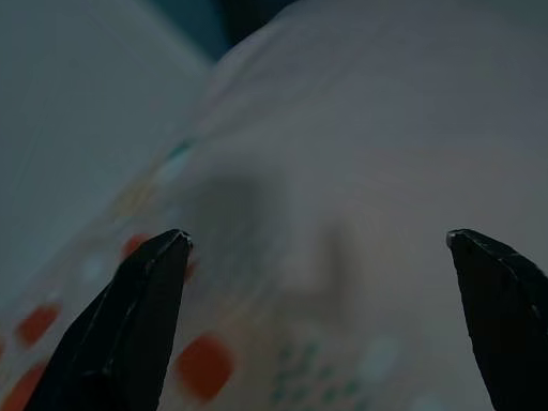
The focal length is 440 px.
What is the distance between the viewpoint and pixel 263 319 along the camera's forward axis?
259 millimetres

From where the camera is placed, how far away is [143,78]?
0.364 metres

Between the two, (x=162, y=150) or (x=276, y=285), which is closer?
(x=276, y=285)

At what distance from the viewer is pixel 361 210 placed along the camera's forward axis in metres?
0.274

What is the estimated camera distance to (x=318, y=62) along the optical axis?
0.343 m

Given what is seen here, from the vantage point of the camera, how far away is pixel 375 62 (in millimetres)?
332

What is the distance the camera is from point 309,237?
273mm

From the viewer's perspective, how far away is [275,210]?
285 mm

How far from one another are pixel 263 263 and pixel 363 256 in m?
0.061

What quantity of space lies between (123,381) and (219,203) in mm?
229

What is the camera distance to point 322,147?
0.300 metres

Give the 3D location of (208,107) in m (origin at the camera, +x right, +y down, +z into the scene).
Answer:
(-0.053, -0.079, 0.355)

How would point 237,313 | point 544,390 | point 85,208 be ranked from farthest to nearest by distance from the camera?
point 85,208, point 237,313, point 544,390

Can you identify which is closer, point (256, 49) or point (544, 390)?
point (544, 390)

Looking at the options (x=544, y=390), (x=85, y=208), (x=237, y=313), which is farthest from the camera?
(x=85, y=208)

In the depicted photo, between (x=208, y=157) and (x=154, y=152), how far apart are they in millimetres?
57

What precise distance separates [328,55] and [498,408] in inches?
12.13

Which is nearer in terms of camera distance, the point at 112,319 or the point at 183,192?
the point at 112,319

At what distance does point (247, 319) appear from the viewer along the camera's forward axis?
0.261m

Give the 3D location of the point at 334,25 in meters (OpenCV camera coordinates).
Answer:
(0.051, -0.154, 0.367)

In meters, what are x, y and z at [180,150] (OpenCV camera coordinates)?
(-0.072, -0.042, 0.337)

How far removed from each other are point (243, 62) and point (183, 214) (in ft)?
0.491

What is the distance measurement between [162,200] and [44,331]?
0.112 meters
